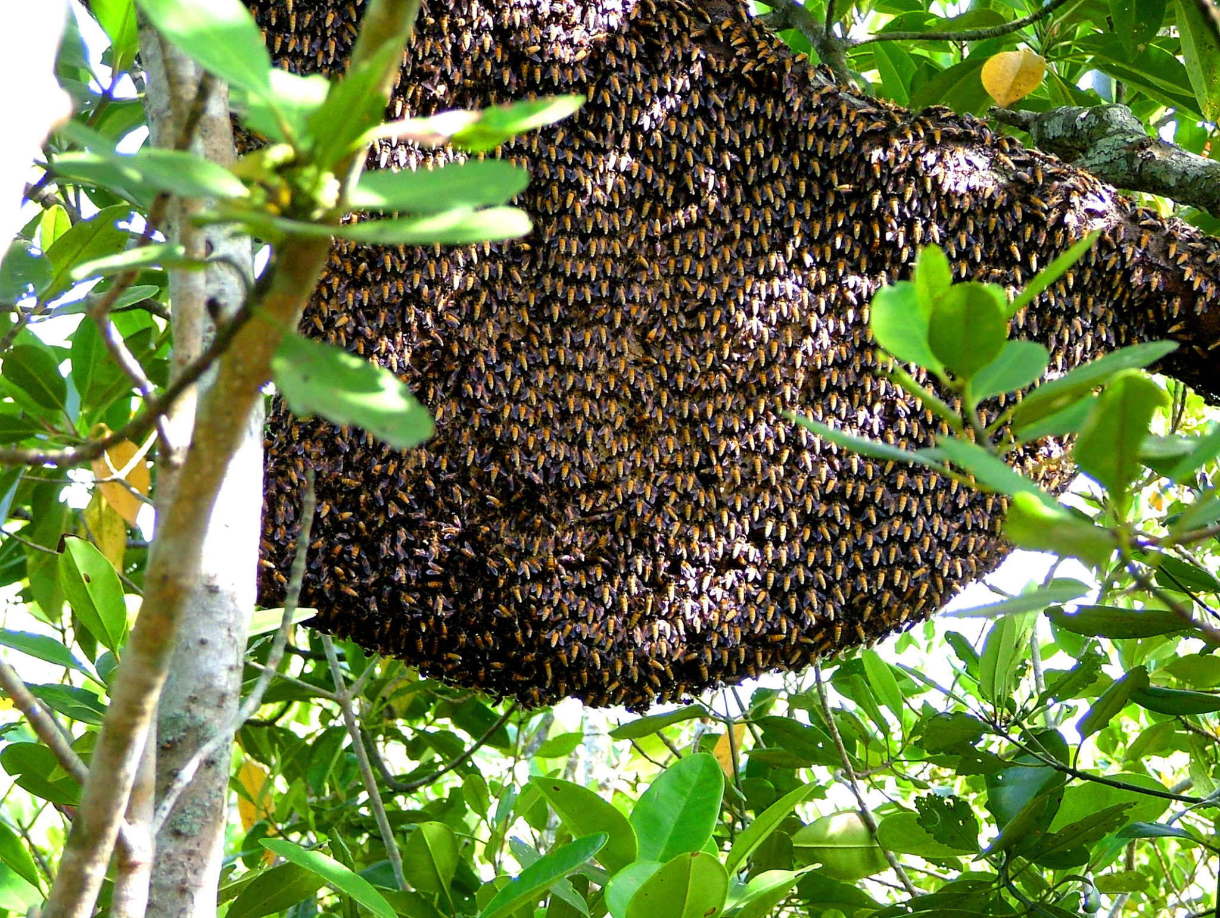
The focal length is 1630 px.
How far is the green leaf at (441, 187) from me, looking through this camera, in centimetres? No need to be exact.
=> 85cm
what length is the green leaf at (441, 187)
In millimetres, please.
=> 93mm
